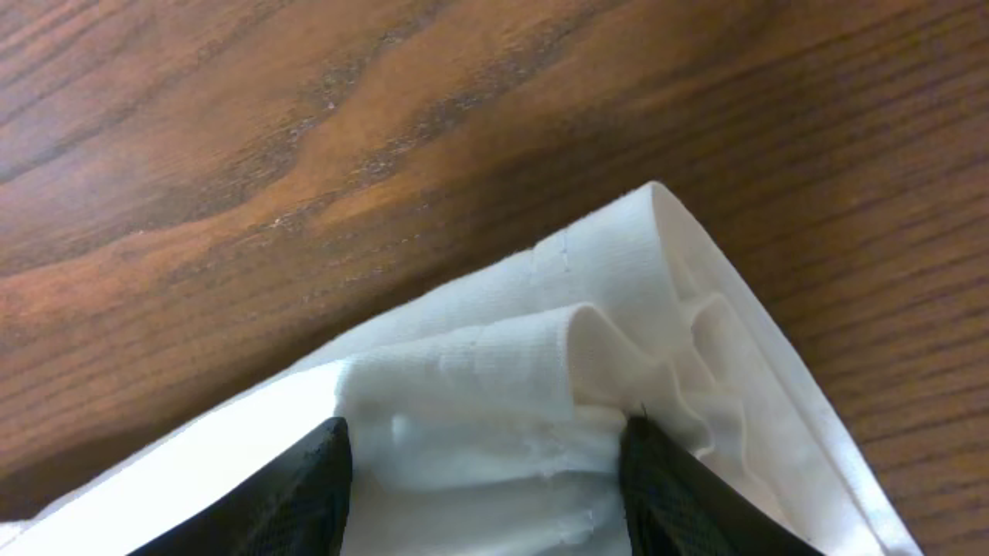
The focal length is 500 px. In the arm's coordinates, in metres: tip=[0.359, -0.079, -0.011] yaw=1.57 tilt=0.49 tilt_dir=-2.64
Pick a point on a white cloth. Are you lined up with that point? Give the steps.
White cloth: at (486, 383)
Going straight down, the gripper lands at: (488, 459)
Gap right in the picture ≈ 0.000 m
Gap up in the picture ≈ 0.015 m
Picture right, in the arm's axes = (cos(yaw), sin(yaw)) = (cos(1.57), sin(1.57)) = (0.001, 1.000)
Picture up, in the arm's axes = (-sin(yaw), cos(yaw)) = (-1.000, 0.001)
Move = gap right * picture right + gap up * picture up = 0.000 * (0.001, 1.000) + 0.015 * (-1.000, 0.001) = (-0.015, 0.000) m
New position = tip + move = (0.359, -0.079) + (-0.015, 0.000) = (0.344, -0.079) m
Distance to move = sqrt((-0.015)^2 + 0.000^2) = 0.015 m
Lined up (within 0.02 m)? 0.015 < 0.02, so yes
